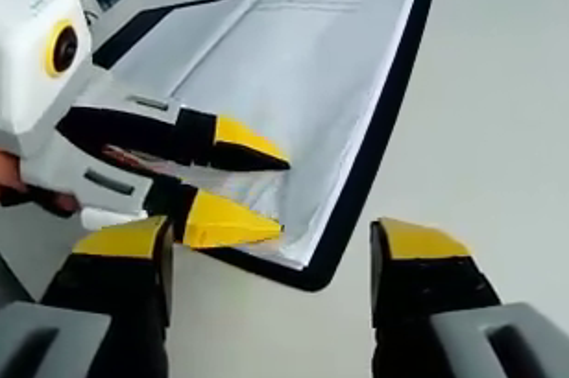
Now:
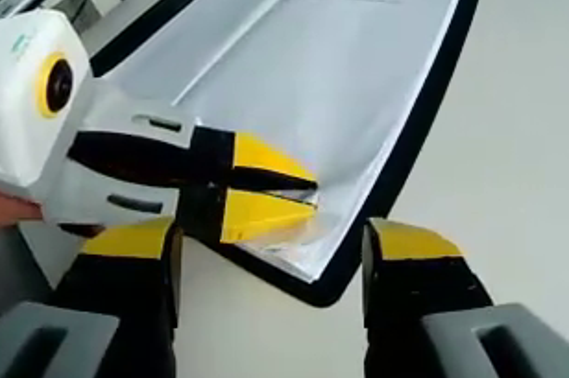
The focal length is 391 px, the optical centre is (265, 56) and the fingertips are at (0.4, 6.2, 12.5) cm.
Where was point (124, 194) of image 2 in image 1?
[101, 173]
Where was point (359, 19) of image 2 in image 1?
[318, 28]
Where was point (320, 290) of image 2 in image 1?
[310, 275]
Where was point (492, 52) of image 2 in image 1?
[450, 49]
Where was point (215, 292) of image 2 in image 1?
[206, 291]
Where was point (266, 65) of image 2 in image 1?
[234, 76]
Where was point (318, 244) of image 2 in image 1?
[303, 231]
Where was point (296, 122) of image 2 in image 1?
[267, 123]
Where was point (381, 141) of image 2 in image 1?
[349, 138]
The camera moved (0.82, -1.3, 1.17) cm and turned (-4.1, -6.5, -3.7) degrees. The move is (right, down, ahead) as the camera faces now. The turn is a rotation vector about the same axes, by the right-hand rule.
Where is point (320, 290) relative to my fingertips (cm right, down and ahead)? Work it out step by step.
Same point in image 1: (310, 275)
Lens distortion: too large to triangulate
Estimated depth ≈ 15.4 cm
Right of the camera ≈ 2.5 cm
Down from the camera ≈ 10.7 cm
From the fingertips = (right, down, depth) - fingertips = (2.5, 10.7, 15.4) - (0.4, 6.2, 12.5) = (2.1, 4.5, 2.9) cm
Is that point where the fingertips would close? no
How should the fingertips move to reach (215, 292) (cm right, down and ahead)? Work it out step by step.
Same point in image 1: (206, 291)
Lens distortion: noticeable, but triangulation still works here
With the camera's turn undone = (206, 291) rotated by (4.1, 6.5, 3.7) degrees = (239, 249)
Disparity in y = 249 - 292 = -43 px
Pixels from centre = 249 - 56 = 193 px
Depth = (focal length · move down - pixels from centre · move ahead) / disparity = (391 · (-1.3) - 193 · 1.17) / (-43) = (-508.3 - 225.81) / (-43) = -734.11 / (-43) = 17.1 cm
Right of the camera ≈ -2.5 cm
Down from the camera ≈ 12.0 cm
From the fingertips = (right, down, depth) - fingertips = (-2.5, 12.0, 17.1) - (0.4, 6.2, 12.5) = (-2.9, 5.8, 4.6) cm
Is that point where the fingertips would close? no
